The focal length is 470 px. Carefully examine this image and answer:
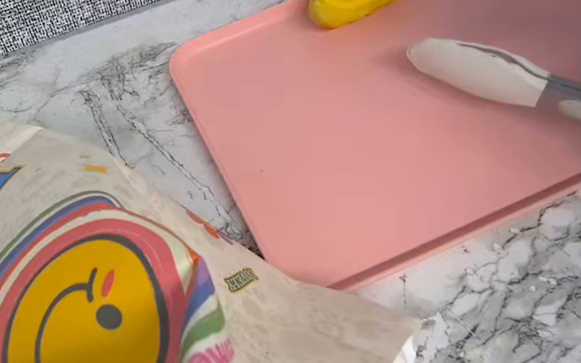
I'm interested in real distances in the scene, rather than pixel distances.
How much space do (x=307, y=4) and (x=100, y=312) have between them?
0.429m

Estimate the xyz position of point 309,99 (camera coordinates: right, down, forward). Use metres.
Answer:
(0.012, -0.065, 0.417)

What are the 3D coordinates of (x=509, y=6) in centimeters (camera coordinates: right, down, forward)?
(19.1, -15.2, 49.8)

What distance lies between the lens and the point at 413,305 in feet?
1.090

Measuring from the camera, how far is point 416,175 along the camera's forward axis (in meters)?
0.384

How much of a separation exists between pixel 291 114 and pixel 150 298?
302 mm

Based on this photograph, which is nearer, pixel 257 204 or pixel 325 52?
pixel 257 204

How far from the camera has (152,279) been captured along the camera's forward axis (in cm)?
11.7

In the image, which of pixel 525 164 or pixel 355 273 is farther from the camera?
pixel 525 164

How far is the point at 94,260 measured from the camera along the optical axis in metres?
0.122

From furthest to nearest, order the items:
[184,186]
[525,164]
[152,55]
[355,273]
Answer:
[152,55] > [525,164] > [184,186] > [355,273]

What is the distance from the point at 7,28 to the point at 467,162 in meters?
0.460

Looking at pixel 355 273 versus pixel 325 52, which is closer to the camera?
pixel 355 273

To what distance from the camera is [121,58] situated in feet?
1.446

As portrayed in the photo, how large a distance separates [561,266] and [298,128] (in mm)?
192

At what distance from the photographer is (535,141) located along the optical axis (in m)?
0.409

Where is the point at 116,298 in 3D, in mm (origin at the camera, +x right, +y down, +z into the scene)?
(-48, 30, 121)

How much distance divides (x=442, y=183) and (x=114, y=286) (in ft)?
0.995

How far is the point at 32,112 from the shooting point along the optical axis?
0.397m

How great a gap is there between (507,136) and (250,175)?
196 millimetres

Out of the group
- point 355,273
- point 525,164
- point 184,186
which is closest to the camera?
point 355,273

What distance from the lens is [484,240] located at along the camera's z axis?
36.2 centimetres

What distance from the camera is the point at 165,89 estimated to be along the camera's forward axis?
1.379 feet
